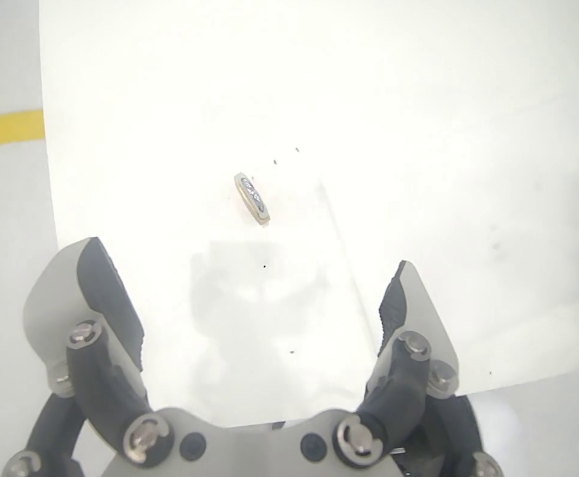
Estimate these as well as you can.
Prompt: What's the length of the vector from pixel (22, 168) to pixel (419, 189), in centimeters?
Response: about 103.6 centimeters

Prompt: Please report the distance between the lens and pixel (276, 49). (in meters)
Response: about 0.255 meters

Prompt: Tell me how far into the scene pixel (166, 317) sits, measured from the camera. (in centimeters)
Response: about 23.9 centimeters

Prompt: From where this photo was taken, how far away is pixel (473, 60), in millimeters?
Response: about 287 millimeters

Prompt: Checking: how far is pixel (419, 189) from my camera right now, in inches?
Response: about 10.9 inches

